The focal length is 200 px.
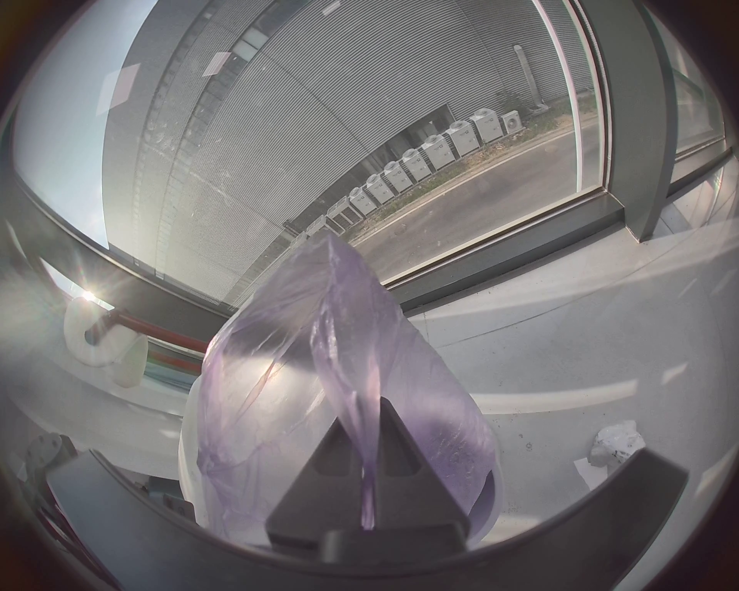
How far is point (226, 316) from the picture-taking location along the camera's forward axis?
2.568 ft

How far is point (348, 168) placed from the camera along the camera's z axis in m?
0.33

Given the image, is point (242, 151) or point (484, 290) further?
point (484, 290)

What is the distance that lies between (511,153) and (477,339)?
414 mm

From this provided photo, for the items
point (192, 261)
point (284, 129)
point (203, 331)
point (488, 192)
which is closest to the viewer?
point (284, 129)

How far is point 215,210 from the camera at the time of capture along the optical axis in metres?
0.38

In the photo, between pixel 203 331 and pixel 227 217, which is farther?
pixel 203 331

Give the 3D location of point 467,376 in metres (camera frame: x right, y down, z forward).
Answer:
(0.236, 0.189, 0.425)

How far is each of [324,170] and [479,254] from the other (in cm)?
41.7

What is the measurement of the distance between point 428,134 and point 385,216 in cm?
19.1

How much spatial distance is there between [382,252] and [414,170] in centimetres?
23.1

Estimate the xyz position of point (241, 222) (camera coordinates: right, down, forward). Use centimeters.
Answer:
(-30.5, -17.7, 41.8)

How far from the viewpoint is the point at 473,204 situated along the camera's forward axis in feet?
1.28

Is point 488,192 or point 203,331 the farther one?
point 203,331

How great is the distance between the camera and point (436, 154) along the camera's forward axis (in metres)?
0.31

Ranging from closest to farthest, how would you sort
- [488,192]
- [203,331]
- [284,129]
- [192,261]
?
[284,129]
[488,192]
[192,261]
[203,331]

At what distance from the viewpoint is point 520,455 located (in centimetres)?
27.4

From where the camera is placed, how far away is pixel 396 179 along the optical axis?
0.35 metres

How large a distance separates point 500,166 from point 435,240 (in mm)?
230

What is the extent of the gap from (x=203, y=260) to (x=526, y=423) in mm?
936

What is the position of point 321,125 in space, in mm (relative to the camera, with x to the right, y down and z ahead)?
(-75, -280, 262)

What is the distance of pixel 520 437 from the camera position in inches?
11.54

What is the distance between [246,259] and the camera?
52.6cm
